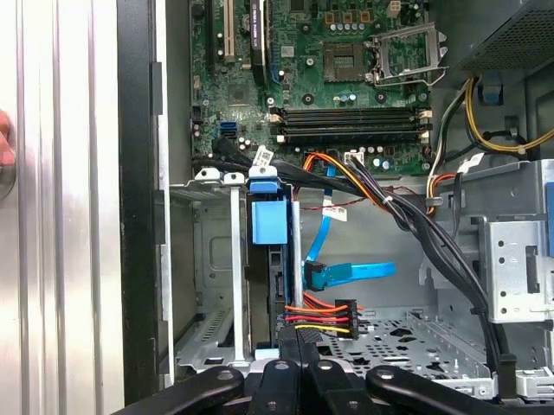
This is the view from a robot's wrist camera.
Work out how far the spot at pixel (275, 317) is from the camera's viewpoint. In inches, please.
=> Roughly 8.4 inches.
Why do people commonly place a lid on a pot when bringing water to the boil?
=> A lid keeps the heat in, so the water boils sooner.
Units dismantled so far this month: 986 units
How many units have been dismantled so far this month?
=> 986 units
Now determine: the spot at pixel (202, 362) or the spot at pixel (75, 161), which is farther from the camera?
=> I'd go with the spot at pixel (75, 161).
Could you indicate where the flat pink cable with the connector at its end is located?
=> The flat cable with the connector at its end is blue, not pink, and it lies near the centre of the photo.
Pick the nearer of the disk near (275, 277) and the spot at pixel (341, 73).
=> The disk near (275, 277) is nearer the lens.
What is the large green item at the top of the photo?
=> A computer motherboard
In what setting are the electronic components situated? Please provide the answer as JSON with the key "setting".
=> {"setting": "inside an open metal computer case"}
Looking at this photo, is the spot at pixel (178, 188) farther from the camera than the spot at pixel (395, 257)?
=> Nope.
